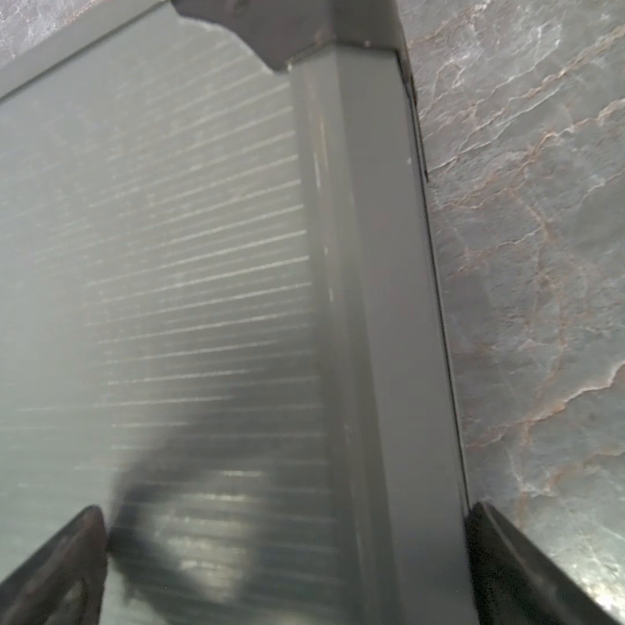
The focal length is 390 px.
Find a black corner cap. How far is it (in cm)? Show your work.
Pixel: (291, 11)
Opposite edges: (200, 19), (398, 19)
Span in pixels = 398 - 200 = 198 px
Physical span ≈ 4.2 cm
Depth = focal length * physical span / span in pixels = 390 * 4.2 / 198 = 8.3 cm
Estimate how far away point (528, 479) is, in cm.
14.6
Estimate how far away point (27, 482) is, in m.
0.108
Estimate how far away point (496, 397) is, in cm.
15.1
